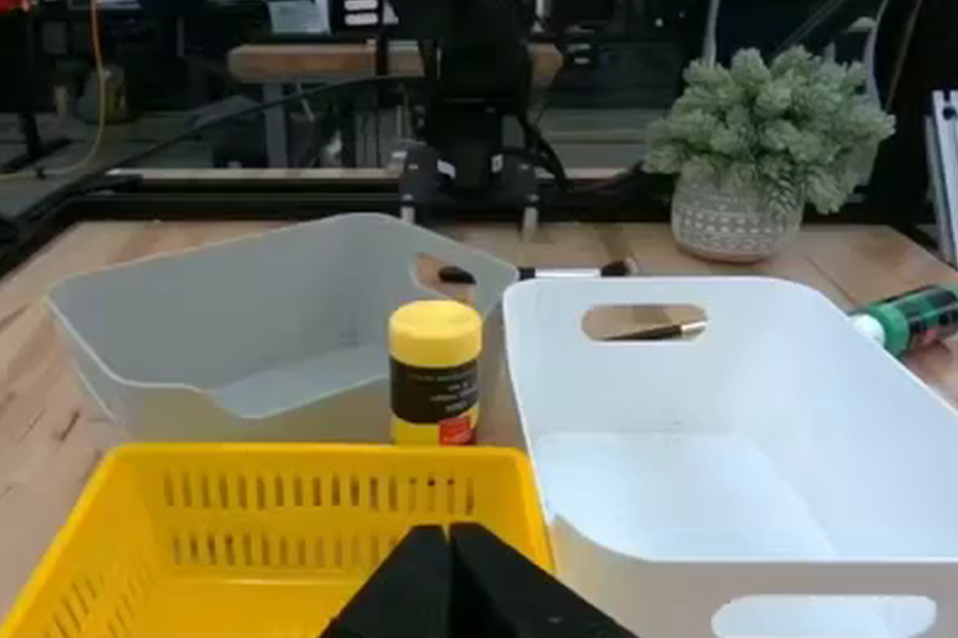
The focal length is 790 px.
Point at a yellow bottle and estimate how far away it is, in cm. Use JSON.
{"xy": [436, 328], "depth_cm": 28.2}
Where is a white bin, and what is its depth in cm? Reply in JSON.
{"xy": [805, 529], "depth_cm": 32.9}
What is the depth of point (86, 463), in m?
0.389
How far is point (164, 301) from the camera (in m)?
0.411
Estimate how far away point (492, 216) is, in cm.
71.0
